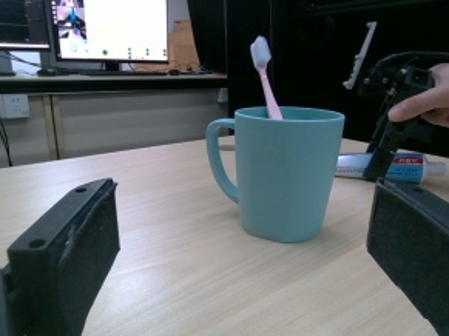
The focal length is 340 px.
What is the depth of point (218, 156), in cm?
31.3
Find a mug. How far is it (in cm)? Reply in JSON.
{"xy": [284, 171], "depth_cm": 24.9}
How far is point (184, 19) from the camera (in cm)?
318.1
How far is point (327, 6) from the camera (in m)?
1.336
